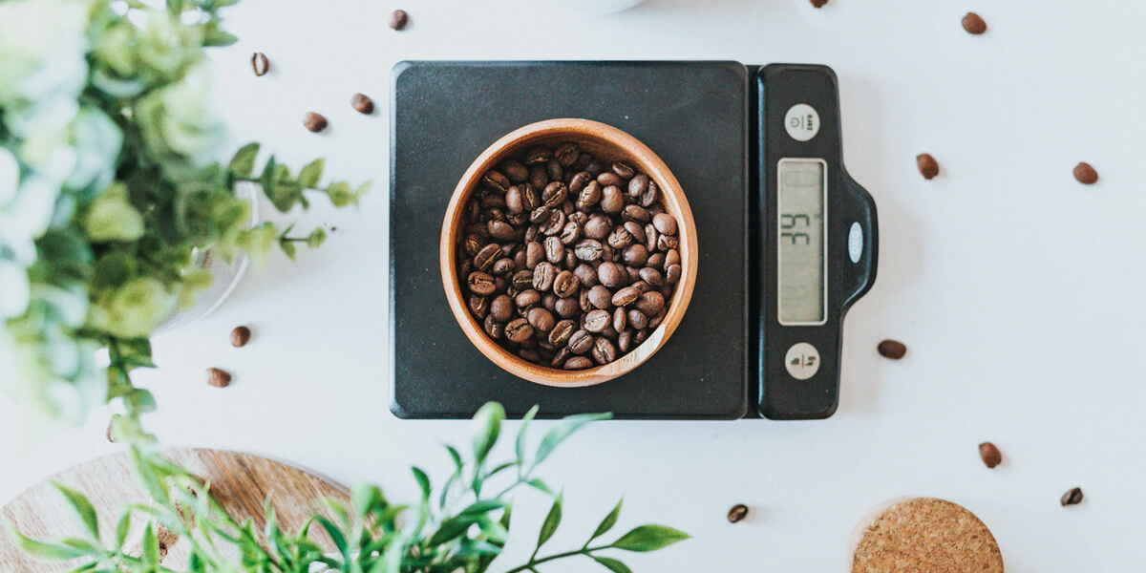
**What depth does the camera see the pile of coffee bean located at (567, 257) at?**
roughly 41.4 cm

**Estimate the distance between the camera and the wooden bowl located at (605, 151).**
roughly 41.7 cm

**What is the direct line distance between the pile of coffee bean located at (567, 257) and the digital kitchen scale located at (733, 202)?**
roughly 8.6 cm

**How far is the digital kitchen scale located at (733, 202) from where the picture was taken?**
roughly 43.9 cm

